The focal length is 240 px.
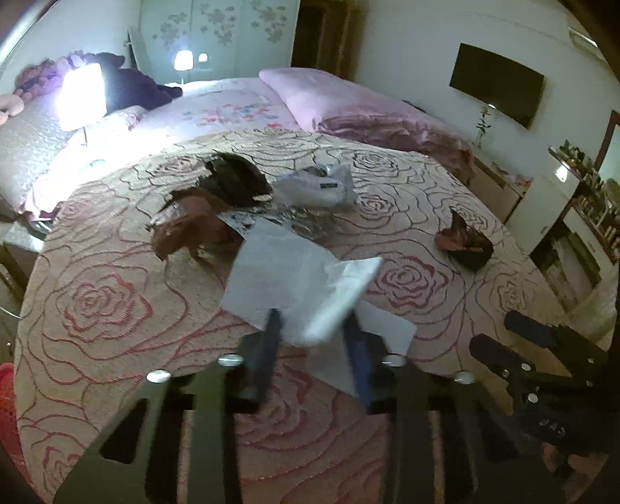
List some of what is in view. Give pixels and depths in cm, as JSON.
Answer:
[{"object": "rose-patterned bedspread", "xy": [116, 310], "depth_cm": 11.8}, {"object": "white paper sheet", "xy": [295, 271], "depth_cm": 11.7}]

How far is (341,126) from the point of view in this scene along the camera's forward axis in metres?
0.636

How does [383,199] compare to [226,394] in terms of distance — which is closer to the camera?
[226,394]

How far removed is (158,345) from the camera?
113mm

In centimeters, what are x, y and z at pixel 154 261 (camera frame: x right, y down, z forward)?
(-11.4, 0.2, 14.9)

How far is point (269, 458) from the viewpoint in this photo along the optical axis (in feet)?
0.284

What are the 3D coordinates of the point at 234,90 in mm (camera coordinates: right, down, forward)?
(-487, -1087, 1215)

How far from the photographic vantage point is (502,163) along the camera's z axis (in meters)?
1.288

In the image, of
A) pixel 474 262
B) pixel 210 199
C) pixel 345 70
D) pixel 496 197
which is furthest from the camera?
pixel 345 70

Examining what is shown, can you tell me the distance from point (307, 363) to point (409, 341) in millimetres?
66

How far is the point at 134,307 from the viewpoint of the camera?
0.123m

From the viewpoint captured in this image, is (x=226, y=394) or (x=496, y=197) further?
(x=496, y=197)

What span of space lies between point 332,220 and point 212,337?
0.139 metres

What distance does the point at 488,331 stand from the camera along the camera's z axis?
0.155 m

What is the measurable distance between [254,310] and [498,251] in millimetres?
294

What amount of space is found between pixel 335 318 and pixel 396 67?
10.592 feet

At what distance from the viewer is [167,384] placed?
2.41 inches

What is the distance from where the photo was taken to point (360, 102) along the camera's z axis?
2.446ft
